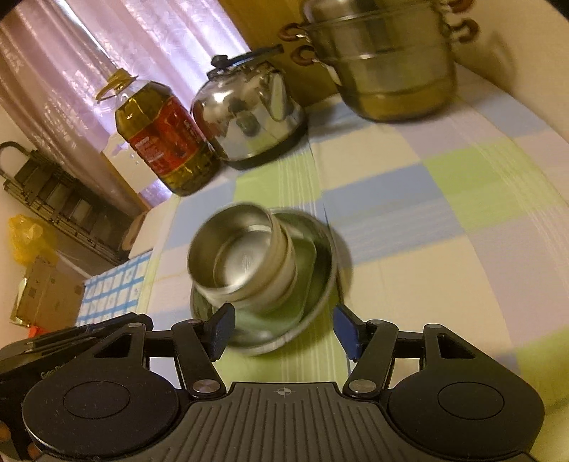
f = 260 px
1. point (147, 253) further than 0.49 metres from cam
Yes.
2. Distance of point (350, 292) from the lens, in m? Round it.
0.30 metres.
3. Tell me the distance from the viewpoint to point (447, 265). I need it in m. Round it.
0.26 metres.
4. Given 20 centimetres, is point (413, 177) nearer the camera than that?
No.
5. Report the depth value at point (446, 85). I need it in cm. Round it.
34 centimetres.
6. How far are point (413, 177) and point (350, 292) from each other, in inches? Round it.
8 inches.
